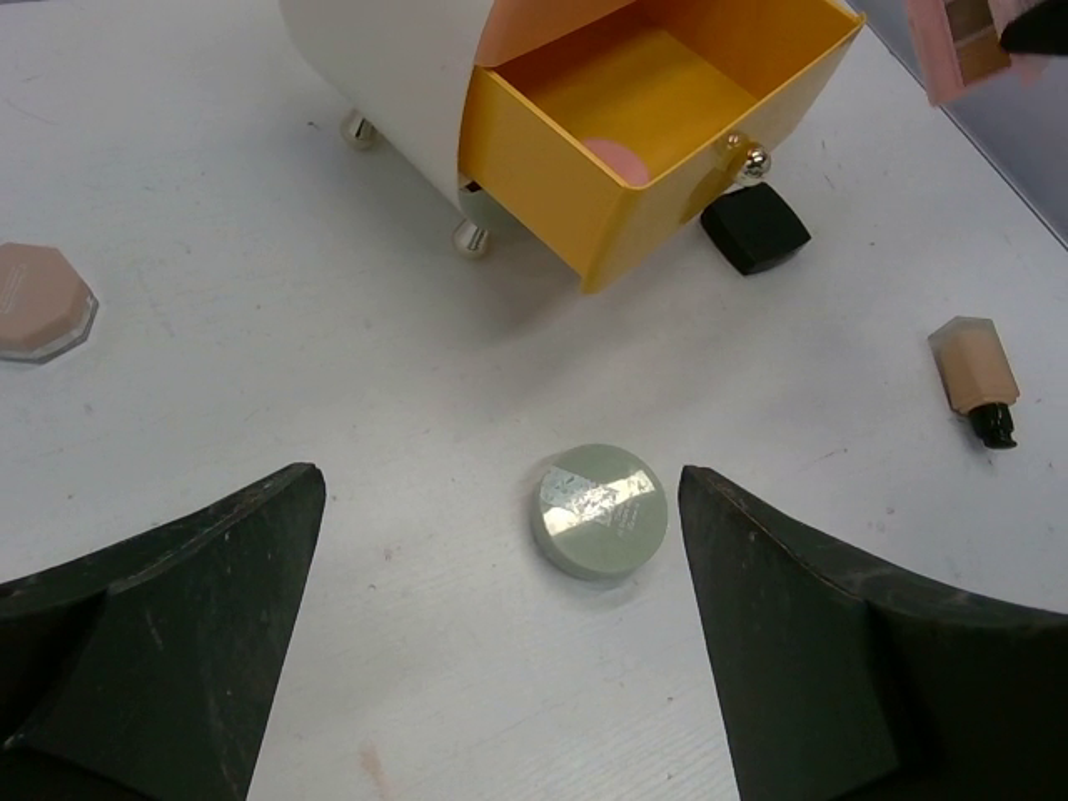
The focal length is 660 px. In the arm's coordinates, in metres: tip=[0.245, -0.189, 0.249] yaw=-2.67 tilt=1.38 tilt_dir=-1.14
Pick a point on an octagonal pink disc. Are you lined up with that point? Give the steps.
Octagonal pink disc: pixel (34, 302)
Where the gripper would land if lowered straight down: (424, 639)
Gap right in the image ≈ -0.233 m
Gap up in the image ≈ 0.168 m
Image right, in the arm's axes = (cos(yaw), sin(yaw)) = (cos(-2.67), sin(-2.67)) = (-0.891, -0.454)
Image up, in the arm's axes = (-sin(yaw), cos(yaw)) = (0.454, -0.891)
Move = gap right × image right + gap up × image up = -0.233 × (-0.891, -0.454) + 0.168 × (0.454, -0.891) = (0.284, -0.044) m
New position = tip + move = (0.245, -0.189) + (0.284, -0.044) = (0.529, -0.233) m
Distance to move = √(0.284² + (-0.044)²) = 0.287 m
Lined up (within 0.02 m)? 0.287 ≥ 0.02, so no
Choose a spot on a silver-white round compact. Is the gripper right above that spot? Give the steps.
Silver-white round compact: pixel (601, 509)
Where the gripper would land if lowered straight down: (424, 639)
Gap right in the image ≈ 0.092 m
Gap up in the image ≈ 0.069 m
Image right, in the arm's axes = (cos(yaw), sin(yaw)) = (cos(-2.67), sin(-2.67)) = (-0.891, -0.454)
Image up, in the arm's axes = (-sin(yaw), cos(yaw)) = (0.454, -0.891)
Move = gap right × image right + gap up × image up = 0.092 × (-0.891, -0.454) + 0.069 × (0.454, -0.891) = (-0.051, -0.103) m
New position = tip + move = (0.245, -0.189) + (-0.051, -0.103) = (0.194, -0.292) m
Distance to move = √((-0.051)² + (-0.103)²) = 0.115 m
Lined up (within 0.02 m)? 0.115 ≥ 0.02, so no
